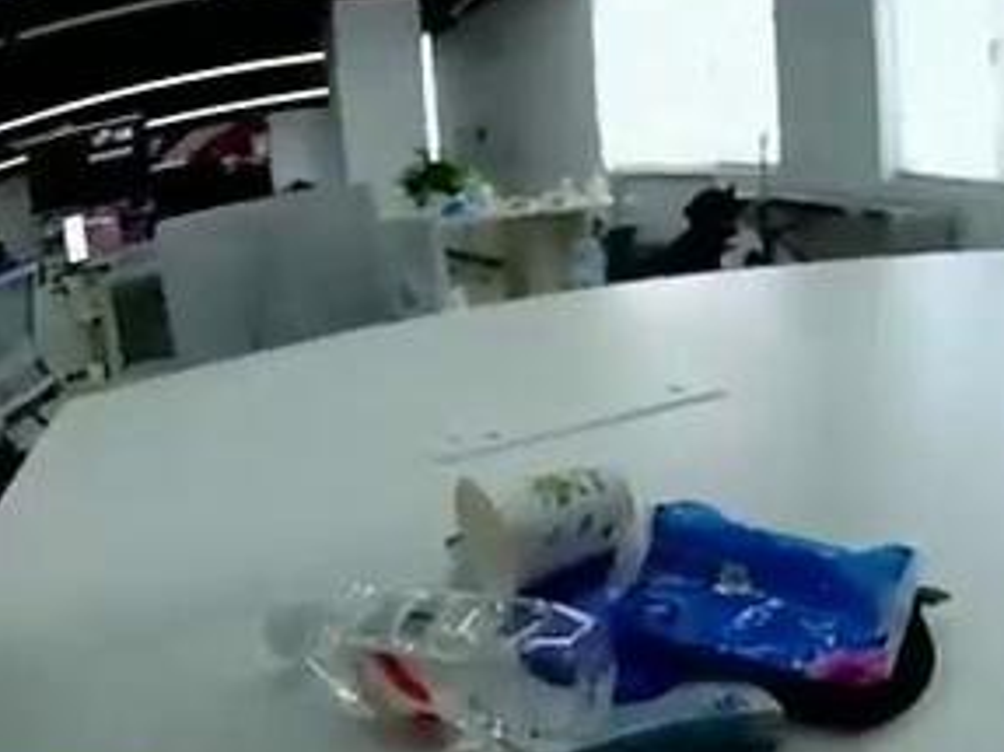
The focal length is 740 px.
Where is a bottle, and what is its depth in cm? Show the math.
Position in the image: (491, 669)
Opposite edges: (428, 721), (451, 590)
Apparent size = √((451 − 428)² + (721 − 590)²) = 133 px
Physical size ≈ 5.9 cm
Distance from the camera = focal length × physical size / apparent size = 740 × 5.9 / 133 = 32.8 cm
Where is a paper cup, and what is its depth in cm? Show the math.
Position in the image: (561, 519)
Opposite edges: (541, 472), (552, 573)
Apparent size = √((552 − 541)² + (573 − 472)²) = 102 px
Physical size ≈ 5.3 cm
Distance from the camera = focal length × physical size / apparent size = 740 × 5.3 / 102 = 38.5 cm
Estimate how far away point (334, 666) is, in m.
0.322
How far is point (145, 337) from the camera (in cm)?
175.8
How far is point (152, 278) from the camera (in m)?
1.670
